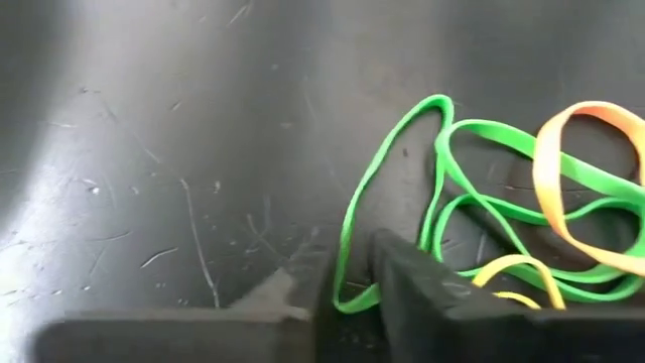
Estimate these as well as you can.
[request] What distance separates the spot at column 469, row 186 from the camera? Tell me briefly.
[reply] Estimated at 0.098 m.
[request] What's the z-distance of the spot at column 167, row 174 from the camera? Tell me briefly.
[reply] Roughly 0.112 m from the viewpoint.
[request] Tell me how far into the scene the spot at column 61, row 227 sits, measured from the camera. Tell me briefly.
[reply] I'd estimate 0.111 m.
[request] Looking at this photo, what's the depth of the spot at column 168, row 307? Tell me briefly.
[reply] 0.102 m, roughly.
